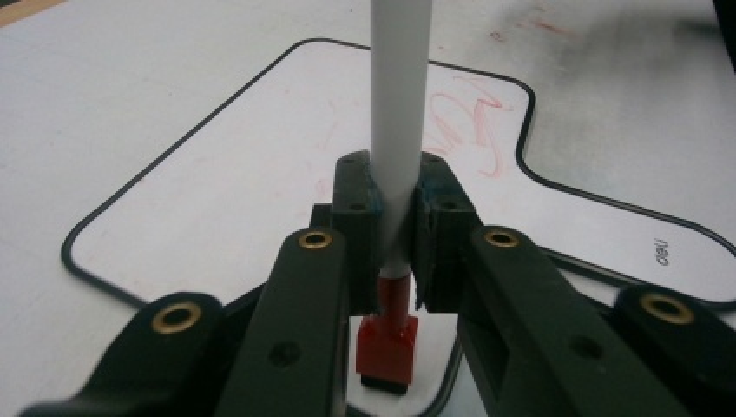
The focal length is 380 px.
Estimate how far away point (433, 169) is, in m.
0.097
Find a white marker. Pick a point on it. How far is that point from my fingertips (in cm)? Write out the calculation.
Where the fingertips would meet: pixel (384, 192), depth ≈ 10.8 cm
White marker: pixel (394, 113), depth ≈ 8.1 cm
Forward = object depth − fingertip depth = 8.1 − 10.8 = -2.7 cm
Right of the fingertips ≈ 0.1 cm
Down from the fingertips ≈ -1.6 cm
Distance = √(forward² + right² + down²) = √((-2.7)² + 0.1² + (-1.6)²) = 3.1 cm
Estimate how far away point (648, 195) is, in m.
0.173
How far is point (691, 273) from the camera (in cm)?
14.3
